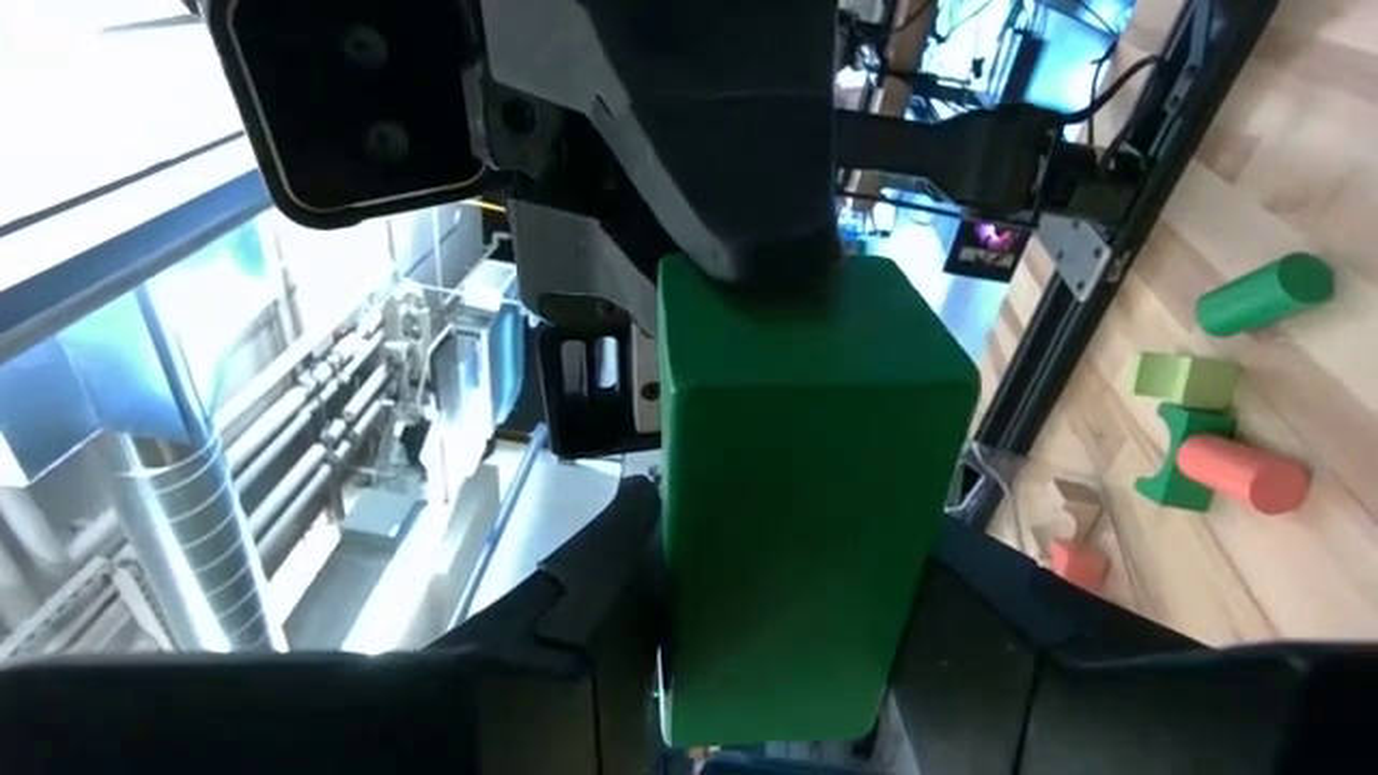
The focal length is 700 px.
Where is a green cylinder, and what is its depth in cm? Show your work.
Pixel: (1284, 287)
Edge pixels: (1254, 271), (1275, 321)
Apparent size = √((1275 - 1254)² + (321 - 271)²) = 54 px
Physical size ≈ 3.0 cm
Depth = focal length × physical size / apparent size = 700 × 3.0 / 54 = 38.9 cm
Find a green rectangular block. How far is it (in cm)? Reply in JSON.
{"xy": [1189, 379], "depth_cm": 41.8}
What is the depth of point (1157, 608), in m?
0.451
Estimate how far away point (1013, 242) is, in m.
1.976
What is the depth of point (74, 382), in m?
2.053
